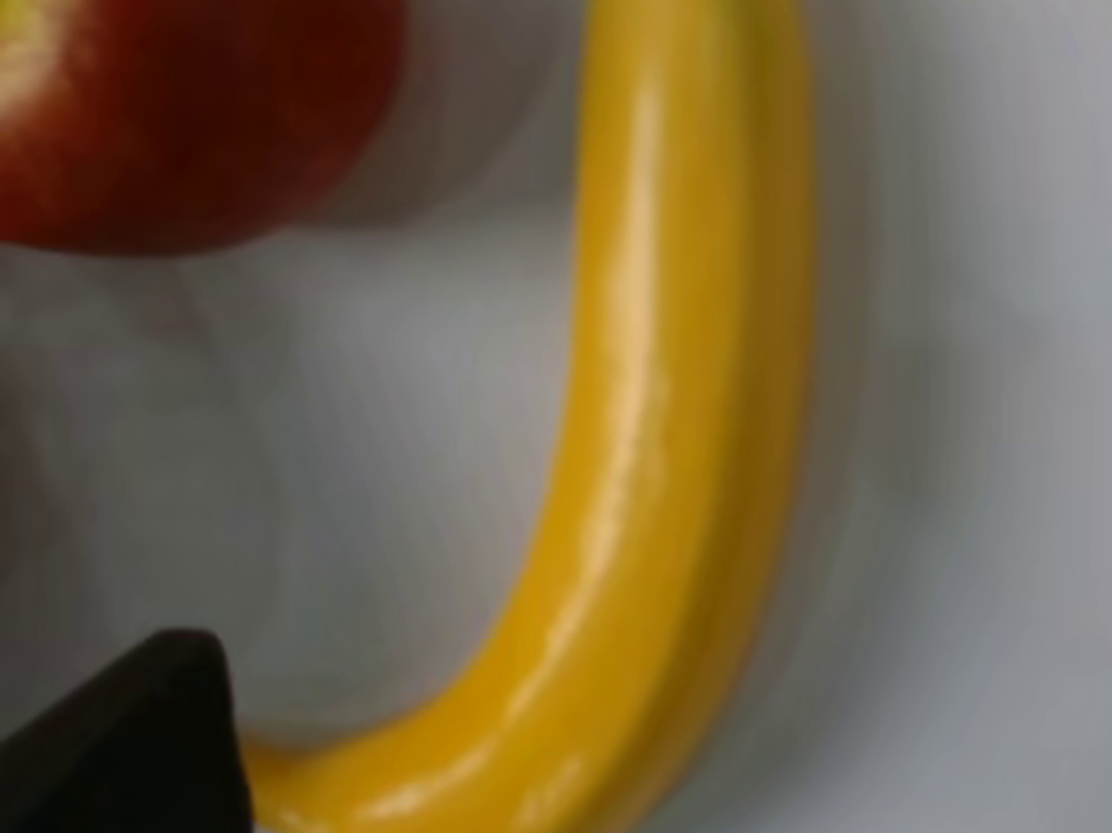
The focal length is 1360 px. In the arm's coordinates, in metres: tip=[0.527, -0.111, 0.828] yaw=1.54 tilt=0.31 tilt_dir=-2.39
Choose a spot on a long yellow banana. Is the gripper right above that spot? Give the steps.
Long yellow banana: at (605, 668)
Going straight down, the gripper lands at: (890, 399)
Gap right in the image ≈ -0.036 m
Gap up in the image ≈ -0.032 m
Image right, in the arm's axes = (cos(yaw), sin(yaw)) = (cos(1.54), sin(1.54)) = (0.031, 1.000)
Image up, in the arm's axes = (-sin(yaw), cos(yaw)) = (-1.000, 0.031)
Move = gap right × image right + gap up × image up = -0.036 × (0.031, 1.000) + (-0.032) × (-1.000, 0.031) = (0.031, -0.037) m
Goal = tip + move = (0.527, -0.111) + (0.031, -0.037) = (0.558, -0.148) m
Distance to move = √(0.031² + (-0.037)²) = 0.048 m
Lined up (within 0.02 m)? 0.048 ≥ 0.02, so no
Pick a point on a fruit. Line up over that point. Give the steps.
Fruit: at (204, 7)
Going straight down, the gripper lands at: (890, 399)
Gap right in the image ≈ -0.083 m
Gap up in the image ≈ 0.060 m
Image right, in the arm's axes = (cos(yaw), sin(yaw)) = (cos(1.54), sin(1.54)) = (0.031, 1.000)
Image up, in the arm's axes = (-sin(yaw), cos(yaw)) = (-1.000, 0.031)
Move = gap right × image right + gap up × image up = -0.083 × (0.031, 1.000) + 0.060 × (-1.000, 0.031) = (-0.063, -0.081) m
Goal = tip + move = (0.527, -0.111) + (-0.063, -0.081) = (0.464, -0.192) m
Distance to move = √((-0.063)² + (-0.081)²) = 0.103 m
Lined up to begin with (within 0.02 m)? 0.103 ≥ 0.02, so no
